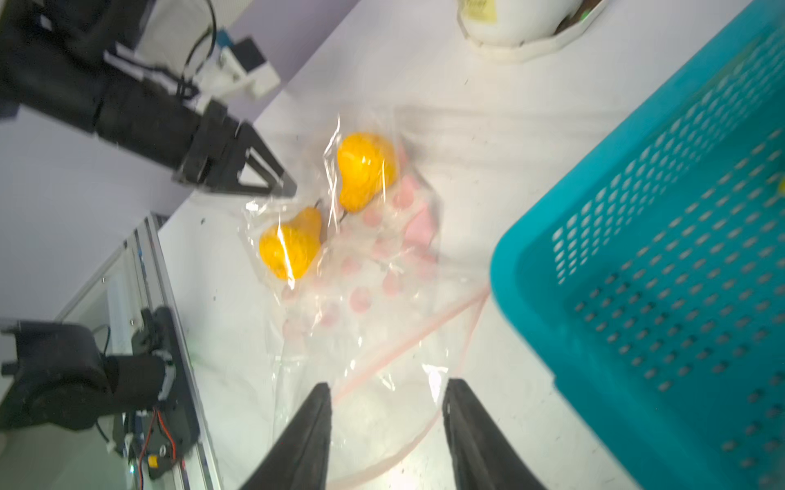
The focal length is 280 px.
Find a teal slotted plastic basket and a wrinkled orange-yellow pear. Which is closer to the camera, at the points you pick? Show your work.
Teal slotted plastic basket: at (639, 268), depth ≈ 20.9 cm
Wrinkled orange-yellow pear: at (290, 243), depth ≈ 30.2 cm
Depths: 20.9 < 30.2
Closer to the camera: teal slotted plastic basket
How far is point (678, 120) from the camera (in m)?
0.155
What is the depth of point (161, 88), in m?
0.229
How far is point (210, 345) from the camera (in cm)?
36.0
